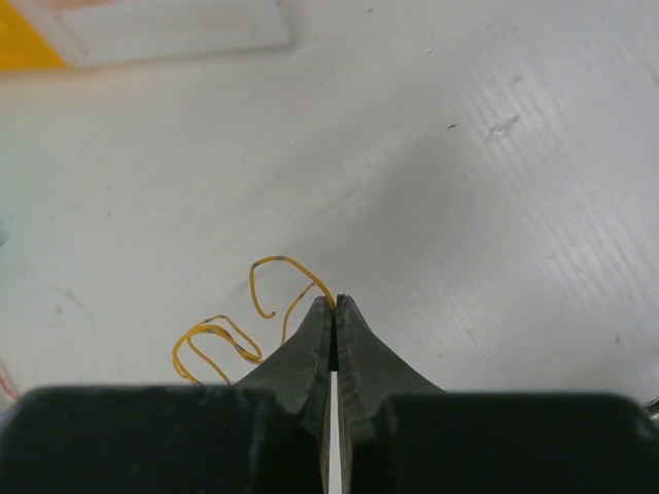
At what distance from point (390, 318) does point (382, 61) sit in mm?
140

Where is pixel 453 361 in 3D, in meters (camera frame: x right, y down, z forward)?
(0.071, 0.066, 0.254)

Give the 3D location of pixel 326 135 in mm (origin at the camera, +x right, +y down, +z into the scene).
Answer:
(-2, -61, 241)

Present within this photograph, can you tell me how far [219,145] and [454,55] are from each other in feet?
0.447

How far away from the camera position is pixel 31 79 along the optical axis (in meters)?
0.276

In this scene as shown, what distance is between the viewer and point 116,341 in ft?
1.003

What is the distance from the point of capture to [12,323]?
0.324 metres

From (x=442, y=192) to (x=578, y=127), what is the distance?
0.071m

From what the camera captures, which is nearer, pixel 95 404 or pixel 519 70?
pixel 95 404

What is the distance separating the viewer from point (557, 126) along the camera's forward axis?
213 mm

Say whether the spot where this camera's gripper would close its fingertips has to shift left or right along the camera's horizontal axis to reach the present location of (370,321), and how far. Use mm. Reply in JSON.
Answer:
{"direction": "right", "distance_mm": 23}

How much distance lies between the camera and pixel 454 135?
22.6cm

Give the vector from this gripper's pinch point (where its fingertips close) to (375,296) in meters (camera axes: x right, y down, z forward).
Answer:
(0.026, 0.011, 0.106)

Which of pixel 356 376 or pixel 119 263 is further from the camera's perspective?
pixel 119 263

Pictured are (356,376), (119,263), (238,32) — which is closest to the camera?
(356,376)

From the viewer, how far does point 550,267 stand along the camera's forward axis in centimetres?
22.9

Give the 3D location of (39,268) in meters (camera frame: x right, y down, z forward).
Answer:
(-0.201, 0.014, 0.307)

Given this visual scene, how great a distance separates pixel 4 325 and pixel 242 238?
0.206 meters

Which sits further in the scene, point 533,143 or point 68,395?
point 533,143

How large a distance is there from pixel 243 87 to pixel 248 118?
0.055 feet

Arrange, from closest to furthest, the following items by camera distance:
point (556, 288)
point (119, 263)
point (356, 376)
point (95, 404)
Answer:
1. point (95, 404)
2. point (356, 376)
3. point (556, 288)
4. point (119, 263)

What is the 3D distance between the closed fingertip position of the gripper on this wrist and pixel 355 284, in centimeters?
10.8

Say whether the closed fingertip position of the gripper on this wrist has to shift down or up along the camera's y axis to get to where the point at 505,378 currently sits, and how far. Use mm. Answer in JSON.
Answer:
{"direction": "down", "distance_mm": 57}

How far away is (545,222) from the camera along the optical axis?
0.225 meters

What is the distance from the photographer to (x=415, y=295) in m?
0.250

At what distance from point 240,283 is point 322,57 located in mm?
139

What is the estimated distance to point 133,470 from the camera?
0.096 feet
